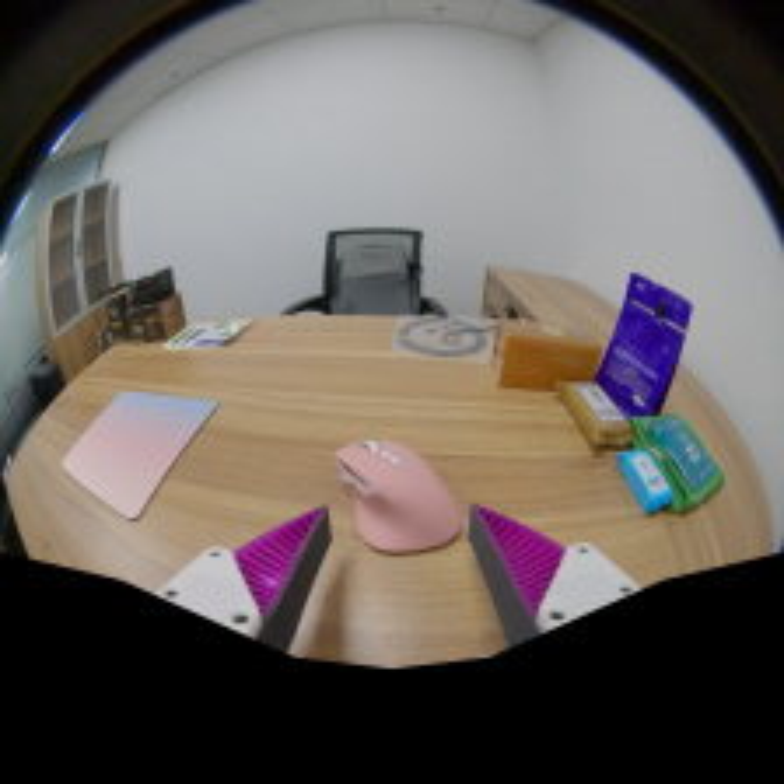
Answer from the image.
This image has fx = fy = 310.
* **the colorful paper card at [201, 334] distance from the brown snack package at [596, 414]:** 0.742 m
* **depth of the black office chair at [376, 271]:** 1.139 m
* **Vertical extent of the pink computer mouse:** 0.044 m
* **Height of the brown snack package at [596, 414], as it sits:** 0.033 m
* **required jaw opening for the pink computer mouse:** 0.072 m
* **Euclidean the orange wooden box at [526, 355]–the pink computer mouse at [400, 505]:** 0.269 m
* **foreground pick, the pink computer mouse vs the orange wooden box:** the pink computer mouse
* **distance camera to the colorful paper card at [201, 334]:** 0.584 m
